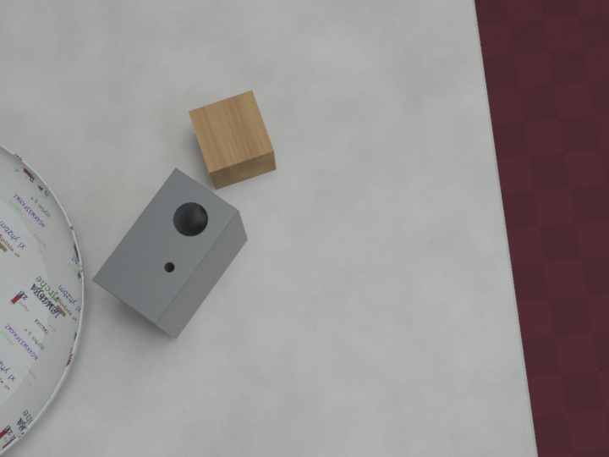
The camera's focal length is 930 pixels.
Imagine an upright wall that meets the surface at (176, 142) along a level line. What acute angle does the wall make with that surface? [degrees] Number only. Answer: 90
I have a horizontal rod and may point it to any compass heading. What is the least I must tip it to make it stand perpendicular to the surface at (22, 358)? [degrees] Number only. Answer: 90
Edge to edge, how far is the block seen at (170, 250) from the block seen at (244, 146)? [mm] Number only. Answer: 14
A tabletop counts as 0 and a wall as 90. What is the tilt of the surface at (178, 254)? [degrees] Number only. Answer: 0
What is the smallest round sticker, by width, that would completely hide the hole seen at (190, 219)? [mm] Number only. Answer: 19
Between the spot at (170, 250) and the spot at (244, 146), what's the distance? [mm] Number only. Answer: 87
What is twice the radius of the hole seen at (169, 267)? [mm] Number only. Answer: 6
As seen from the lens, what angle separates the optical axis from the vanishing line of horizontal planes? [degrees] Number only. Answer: 78
